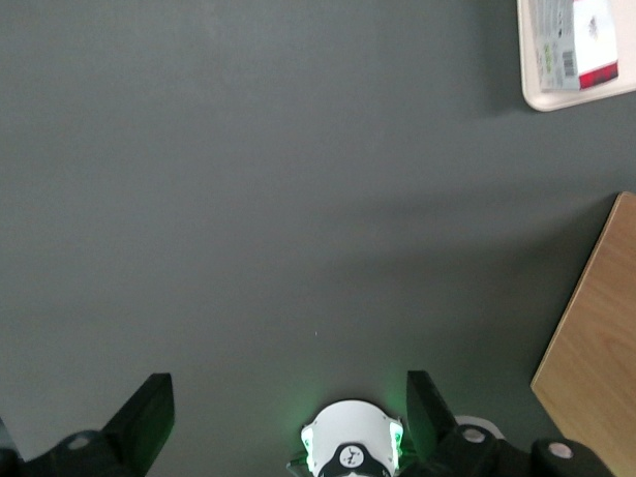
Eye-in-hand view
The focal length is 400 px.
Less than 1000 millimetres from the camera: is that where the tray @ 541,92 is?
A) No
B) Yes
B
Which of the box @ 582,34 and the spot at 112,265 is at the front, depth-wise?
A) the spot at 112,265
B) the box @ 582,34
B
How far do you reckon the box @ 582,34 is from the tray @ 541,92?
A) 89 millimetres
B) 187 millimetres
A
In this image, is the spot at 321,383 over 400 millimetres away from the camera?
A) No
B) Yes
B
